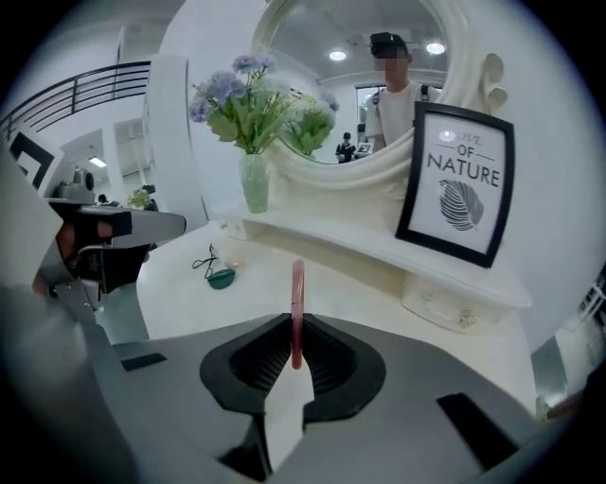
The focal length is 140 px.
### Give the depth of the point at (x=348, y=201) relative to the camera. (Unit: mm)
Roughly 280 millimeters.

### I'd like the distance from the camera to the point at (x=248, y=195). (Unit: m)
Looks like 0.287 meters.

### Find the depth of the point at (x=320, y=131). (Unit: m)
I'd say 0.346 meters.

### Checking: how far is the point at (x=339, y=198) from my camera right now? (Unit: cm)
I'd say 28.9 centimeters.

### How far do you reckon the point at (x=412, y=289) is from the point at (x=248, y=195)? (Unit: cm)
I'd say 33.9 centimeters.

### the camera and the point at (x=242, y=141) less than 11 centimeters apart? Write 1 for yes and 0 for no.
0

